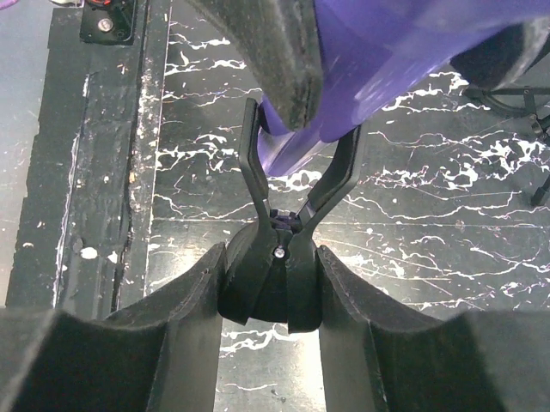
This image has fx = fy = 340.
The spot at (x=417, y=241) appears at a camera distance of 0.391 m.
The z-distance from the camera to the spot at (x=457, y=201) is 0.402 m.
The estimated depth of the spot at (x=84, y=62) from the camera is 0.441 m.
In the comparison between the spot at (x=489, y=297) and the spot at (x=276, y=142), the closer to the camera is the spot at (x=276, y=142).
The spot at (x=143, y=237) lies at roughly 0.394 m from the camera.
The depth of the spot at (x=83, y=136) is 0.419 m.
